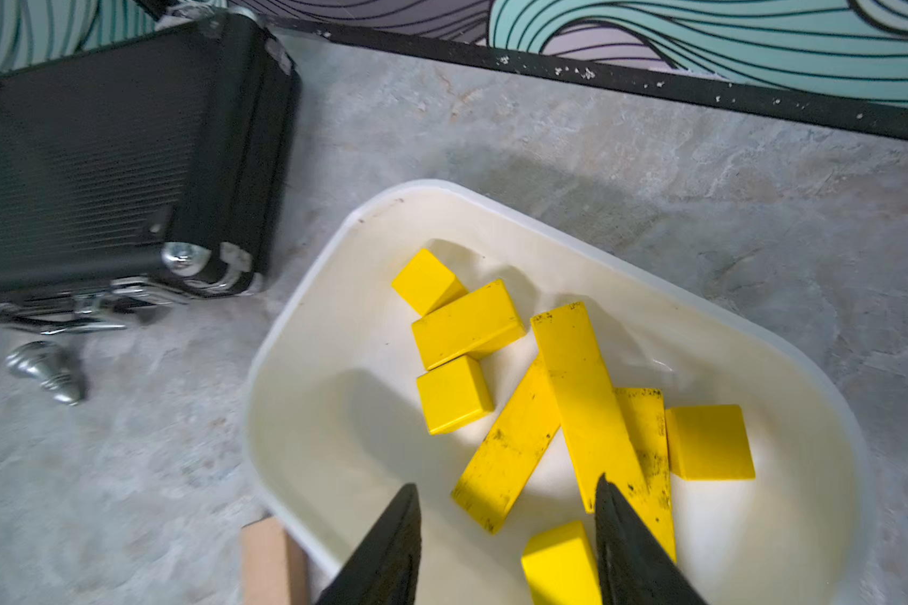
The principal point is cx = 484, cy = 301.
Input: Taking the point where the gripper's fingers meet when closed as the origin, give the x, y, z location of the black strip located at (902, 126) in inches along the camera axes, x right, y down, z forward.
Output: (9.9, -5.9, 5.1)
